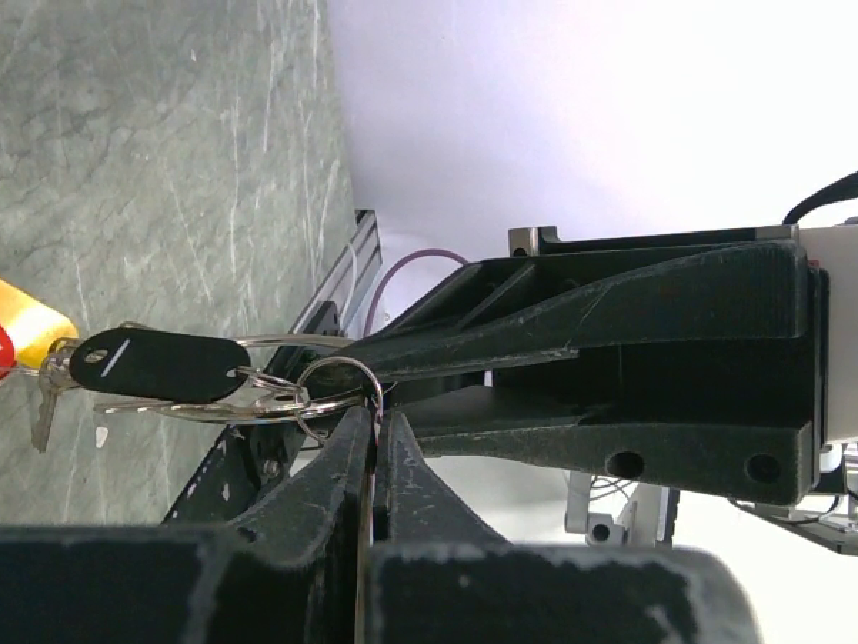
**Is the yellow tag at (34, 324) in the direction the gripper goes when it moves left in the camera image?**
yes

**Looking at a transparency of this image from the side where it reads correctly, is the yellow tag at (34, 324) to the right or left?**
left

